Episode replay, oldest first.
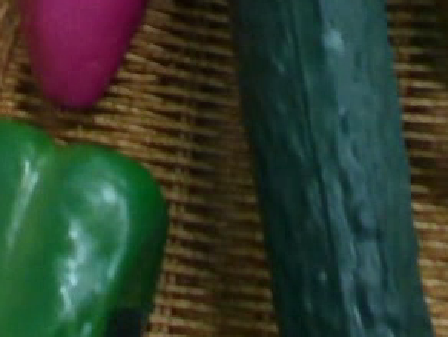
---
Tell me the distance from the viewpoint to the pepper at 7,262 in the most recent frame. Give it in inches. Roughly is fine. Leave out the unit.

9

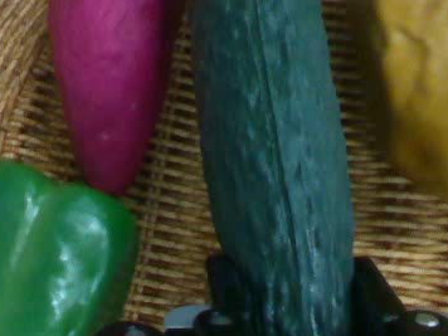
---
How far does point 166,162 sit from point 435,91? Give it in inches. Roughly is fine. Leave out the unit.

4

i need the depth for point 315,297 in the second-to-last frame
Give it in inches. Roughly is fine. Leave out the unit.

8

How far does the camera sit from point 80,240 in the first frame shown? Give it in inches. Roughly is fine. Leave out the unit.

9

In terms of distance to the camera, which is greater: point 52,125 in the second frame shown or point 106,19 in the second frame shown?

point 52,125 in the second frame shown

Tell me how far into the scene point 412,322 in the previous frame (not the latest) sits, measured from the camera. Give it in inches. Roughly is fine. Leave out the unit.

8

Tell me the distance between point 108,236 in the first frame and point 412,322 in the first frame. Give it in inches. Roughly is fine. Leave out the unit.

3

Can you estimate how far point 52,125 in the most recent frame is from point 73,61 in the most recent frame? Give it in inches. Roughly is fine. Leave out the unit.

2

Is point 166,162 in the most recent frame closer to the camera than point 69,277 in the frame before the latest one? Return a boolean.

false

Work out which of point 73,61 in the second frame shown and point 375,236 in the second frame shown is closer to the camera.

point 73,61 in the second frame shown

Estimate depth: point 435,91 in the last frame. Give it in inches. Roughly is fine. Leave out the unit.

9

